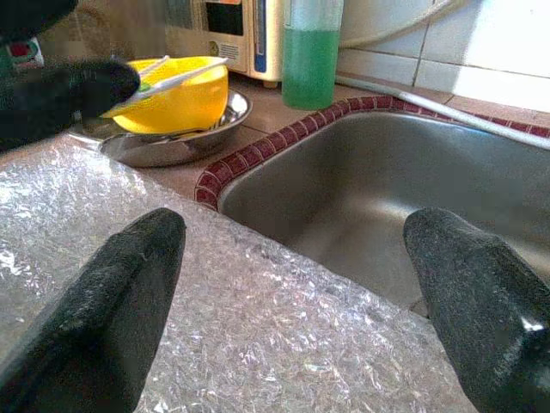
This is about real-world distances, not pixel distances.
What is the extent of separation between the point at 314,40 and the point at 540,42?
0.260 metres

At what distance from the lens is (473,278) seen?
69 mm

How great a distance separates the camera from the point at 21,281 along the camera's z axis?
0.152 meters

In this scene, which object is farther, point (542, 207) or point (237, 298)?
point (542, 207)

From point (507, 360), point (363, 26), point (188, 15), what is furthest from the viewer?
point (363, 26)

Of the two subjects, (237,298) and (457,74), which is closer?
(237,298)

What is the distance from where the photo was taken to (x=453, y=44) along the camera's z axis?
43.7cm

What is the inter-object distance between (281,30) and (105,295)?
37.8cm

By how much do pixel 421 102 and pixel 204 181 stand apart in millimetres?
295

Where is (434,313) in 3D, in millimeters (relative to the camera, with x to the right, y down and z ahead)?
(39, 28, 84)

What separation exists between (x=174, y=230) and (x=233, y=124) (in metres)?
0.215

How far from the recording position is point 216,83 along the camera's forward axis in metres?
0.280

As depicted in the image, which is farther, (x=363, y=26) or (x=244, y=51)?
(x=363, y=26)

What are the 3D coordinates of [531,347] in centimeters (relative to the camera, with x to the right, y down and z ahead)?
(4.2, 2.4, 5.6)

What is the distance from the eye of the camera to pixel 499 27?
403 millimetres

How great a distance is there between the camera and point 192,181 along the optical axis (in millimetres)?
260

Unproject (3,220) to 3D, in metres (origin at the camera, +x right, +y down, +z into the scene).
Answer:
(-0.149, 0.011, 0.189)

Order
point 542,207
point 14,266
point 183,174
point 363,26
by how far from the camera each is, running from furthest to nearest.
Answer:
point 363,26 → point 542,207 → point 183,174 → point 14,266

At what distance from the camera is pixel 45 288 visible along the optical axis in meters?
0.148

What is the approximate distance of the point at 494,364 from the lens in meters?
0.063

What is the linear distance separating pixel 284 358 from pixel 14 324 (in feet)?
0.347

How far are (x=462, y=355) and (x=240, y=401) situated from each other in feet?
0.221

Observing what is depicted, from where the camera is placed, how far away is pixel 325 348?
12.1 cm
